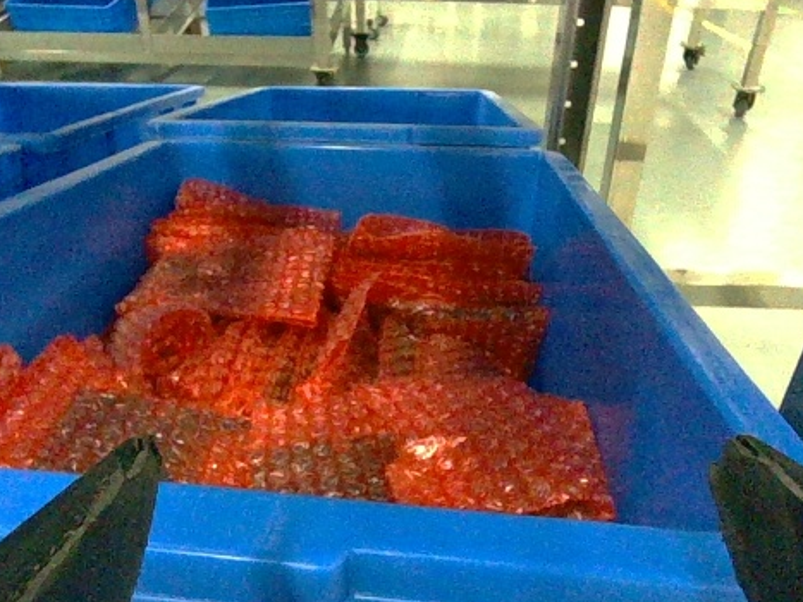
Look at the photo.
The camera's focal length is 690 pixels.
The approach depth from the fingertips to the red-filled bin at [325, 374] is about 8.4 inches.
Measured left/right from the fingertips, the red-filled bin at [325, 374] sits 1.4 inches to the left.
